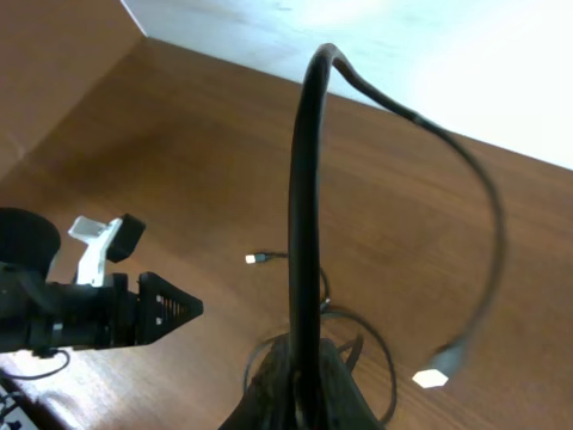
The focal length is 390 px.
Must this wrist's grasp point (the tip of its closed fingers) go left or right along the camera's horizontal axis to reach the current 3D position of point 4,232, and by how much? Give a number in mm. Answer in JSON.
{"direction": "left", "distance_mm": 201}

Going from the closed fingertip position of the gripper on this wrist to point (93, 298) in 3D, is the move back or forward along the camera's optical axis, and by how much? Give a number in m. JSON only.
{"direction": "forward", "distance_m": 0.262}

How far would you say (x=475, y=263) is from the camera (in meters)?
0.547

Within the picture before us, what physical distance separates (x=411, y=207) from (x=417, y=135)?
0.145 m

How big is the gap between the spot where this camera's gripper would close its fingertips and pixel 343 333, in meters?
0.484

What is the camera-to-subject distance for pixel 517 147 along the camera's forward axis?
1.969 feet

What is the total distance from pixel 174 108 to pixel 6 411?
62.4cm

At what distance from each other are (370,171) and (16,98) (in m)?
0.781

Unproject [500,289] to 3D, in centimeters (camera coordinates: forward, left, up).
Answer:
(52.2, -29.9, -10.4)

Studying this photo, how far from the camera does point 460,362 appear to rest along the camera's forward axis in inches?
19.47

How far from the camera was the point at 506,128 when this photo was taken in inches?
22.89

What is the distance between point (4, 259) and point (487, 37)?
1.828ft

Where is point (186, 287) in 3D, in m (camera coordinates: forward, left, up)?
(0.657, 0.165, -0.120)

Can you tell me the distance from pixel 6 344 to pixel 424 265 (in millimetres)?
493

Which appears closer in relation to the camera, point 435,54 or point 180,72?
point 435,54

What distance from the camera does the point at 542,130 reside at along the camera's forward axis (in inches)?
21.44

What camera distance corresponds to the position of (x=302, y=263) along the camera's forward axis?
0.077 meters

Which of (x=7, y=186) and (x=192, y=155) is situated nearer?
(x=192, y=155)

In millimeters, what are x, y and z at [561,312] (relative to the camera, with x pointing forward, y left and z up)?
(488, -364, -129)

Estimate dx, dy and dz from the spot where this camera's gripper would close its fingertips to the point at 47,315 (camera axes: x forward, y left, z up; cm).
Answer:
(23.2, 20.0, -4.8)

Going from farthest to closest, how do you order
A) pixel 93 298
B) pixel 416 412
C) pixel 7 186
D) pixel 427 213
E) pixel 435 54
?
pixel 7 186, pixel 427 213, pixel 435 54, pixel 416 412, pixel 93 298

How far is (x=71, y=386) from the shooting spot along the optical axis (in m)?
0.630

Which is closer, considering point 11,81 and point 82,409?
point 82,409

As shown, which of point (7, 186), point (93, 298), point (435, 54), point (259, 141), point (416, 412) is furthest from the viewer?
point (7, 186)

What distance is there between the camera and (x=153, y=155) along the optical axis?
2.704 ft

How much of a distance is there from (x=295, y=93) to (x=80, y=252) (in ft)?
1.708

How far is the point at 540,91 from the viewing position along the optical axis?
49.6 centimetres
